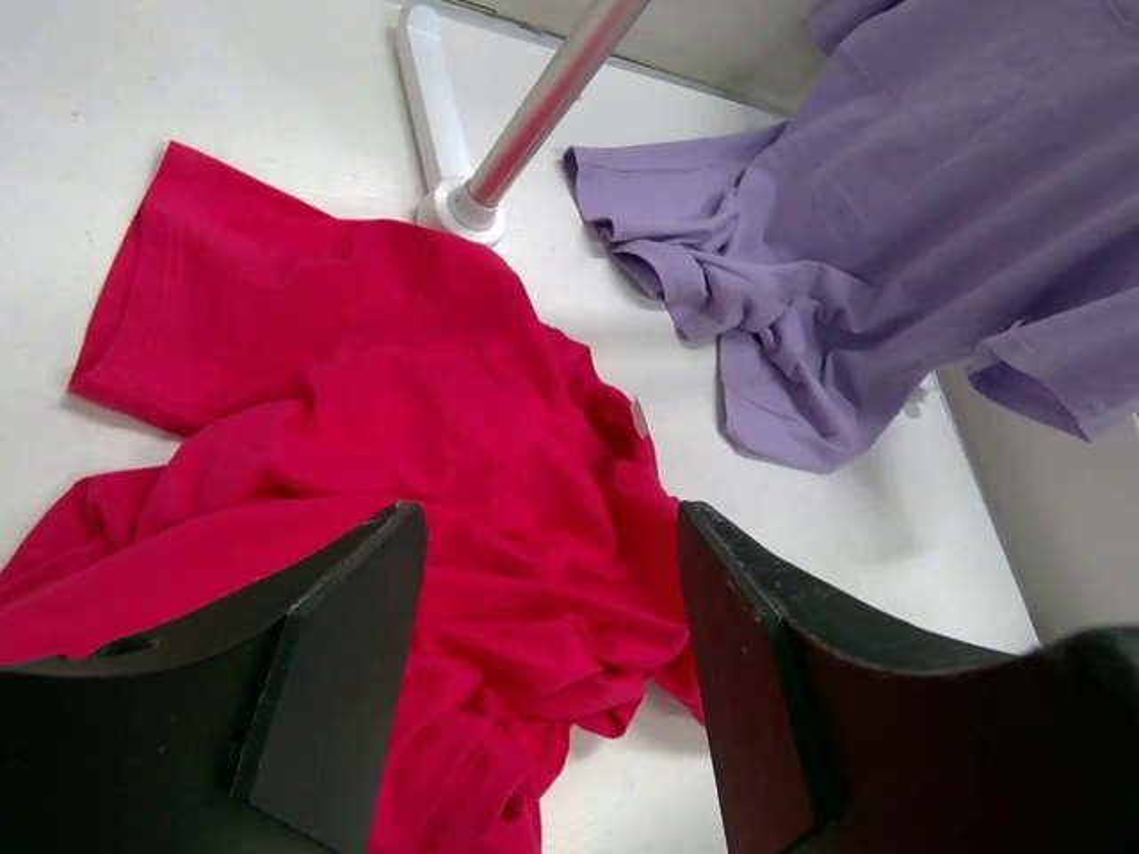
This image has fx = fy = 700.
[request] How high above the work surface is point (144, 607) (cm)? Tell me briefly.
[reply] It's 3.5 centimeters up.
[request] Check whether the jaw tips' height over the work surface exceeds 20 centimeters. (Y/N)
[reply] Y
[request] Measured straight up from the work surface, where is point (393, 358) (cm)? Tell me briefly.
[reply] Its height is 2.9 centimeters.
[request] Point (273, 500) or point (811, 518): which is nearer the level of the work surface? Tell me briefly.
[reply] Point (811, 518) is lower.
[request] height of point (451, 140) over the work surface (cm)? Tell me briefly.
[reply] Its height is 1.9 centimeters.
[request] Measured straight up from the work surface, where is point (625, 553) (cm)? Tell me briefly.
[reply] It's 3.1 centimeters up.
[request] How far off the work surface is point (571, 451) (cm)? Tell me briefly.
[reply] Its height is 3.4 centimeters.
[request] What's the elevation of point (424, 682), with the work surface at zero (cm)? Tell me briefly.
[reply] Its height is 4.4 centimeters.
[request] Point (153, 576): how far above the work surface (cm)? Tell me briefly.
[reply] It's 3.8 centimeters up.
